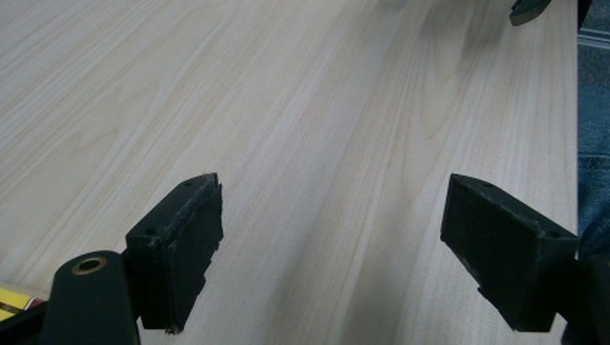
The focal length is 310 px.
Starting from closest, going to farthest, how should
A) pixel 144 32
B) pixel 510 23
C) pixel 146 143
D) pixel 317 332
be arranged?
pixel 317 332 → pixel 146 143 → pixel 510 23 → pixel 144 32

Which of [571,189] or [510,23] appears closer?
[571,189]

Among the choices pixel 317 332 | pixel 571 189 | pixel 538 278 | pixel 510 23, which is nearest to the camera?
pixel 538 278

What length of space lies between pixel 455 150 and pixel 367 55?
0.083m

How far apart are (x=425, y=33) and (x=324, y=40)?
0.066 metres

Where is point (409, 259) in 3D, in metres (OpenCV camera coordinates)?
(0.044, 0.037, 0.133)

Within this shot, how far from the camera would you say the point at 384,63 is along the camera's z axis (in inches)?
7.60

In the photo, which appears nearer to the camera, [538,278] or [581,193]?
[538,278]

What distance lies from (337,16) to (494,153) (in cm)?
14.0

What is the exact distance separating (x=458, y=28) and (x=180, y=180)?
198 millimetres

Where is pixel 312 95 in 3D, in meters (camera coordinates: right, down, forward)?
(0.005, -0.046, 0.184)

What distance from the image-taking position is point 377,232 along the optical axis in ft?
0.458

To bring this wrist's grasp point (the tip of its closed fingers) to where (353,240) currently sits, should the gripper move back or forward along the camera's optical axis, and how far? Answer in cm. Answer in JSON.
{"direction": "forward", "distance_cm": 2.5}

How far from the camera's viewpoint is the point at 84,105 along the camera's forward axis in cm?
19.6

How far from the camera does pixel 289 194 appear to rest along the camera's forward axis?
0.500 feet

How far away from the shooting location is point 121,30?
234mm

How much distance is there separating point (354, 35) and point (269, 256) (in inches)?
6.13

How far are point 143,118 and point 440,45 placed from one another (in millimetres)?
190

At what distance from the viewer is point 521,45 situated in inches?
7.57

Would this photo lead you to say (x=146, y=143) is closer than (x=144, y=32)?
Yes

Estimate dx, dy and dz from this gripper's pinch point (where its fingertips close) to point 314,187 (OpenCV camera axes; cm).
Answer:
(-0.5, 0.0, 4.0)

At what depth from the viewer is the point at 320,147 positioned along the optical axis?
165mm

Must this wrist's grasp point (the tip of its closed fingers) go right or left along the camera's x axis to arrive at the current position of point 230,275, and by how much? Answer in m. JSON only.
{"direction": "left", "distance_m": 0.042}

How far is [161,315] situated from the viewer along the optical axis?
0.220 ft

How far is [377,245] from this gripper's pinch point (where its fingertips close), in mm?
40

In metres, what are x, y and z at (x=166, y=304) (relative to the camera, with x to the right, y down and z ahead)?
(-0.030, 0.028, 0.066)

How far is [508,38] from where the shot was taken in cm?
19.6
